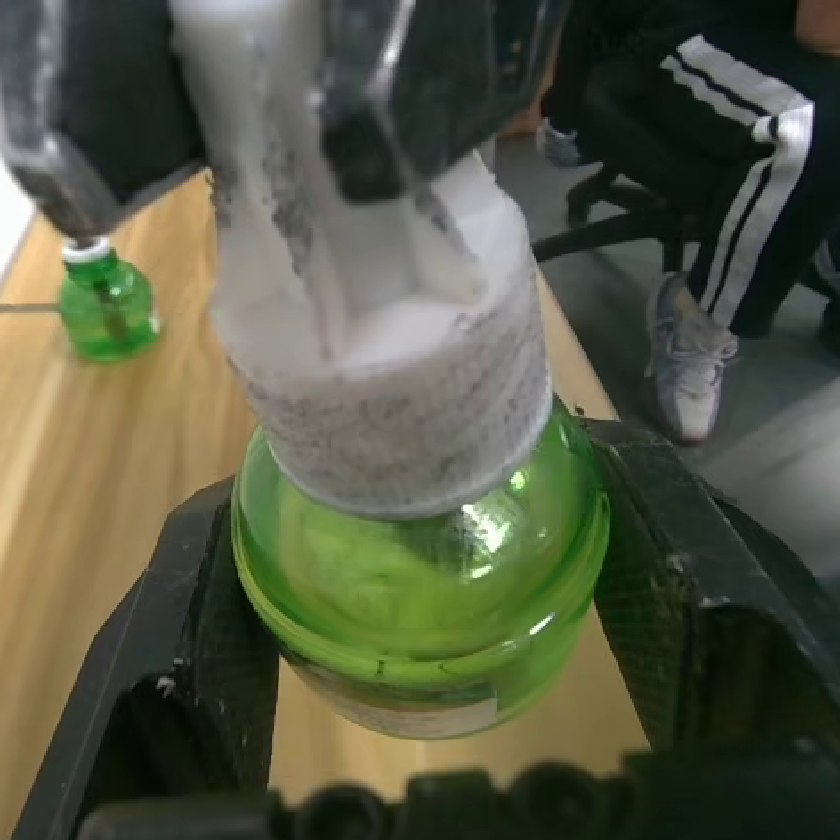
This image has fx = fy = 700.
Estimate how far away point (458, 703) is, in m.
0.072
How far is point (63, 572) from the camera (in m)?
0.273
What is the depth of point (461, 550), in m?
0.066
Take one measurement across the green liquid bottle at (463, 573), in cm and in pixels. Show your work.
Actual size ≈ 3.8 cm
Edges: (245, 593), (603, 561)
Size in pixels = √((603 − 245)² + (593 − 561)²) = 359 px
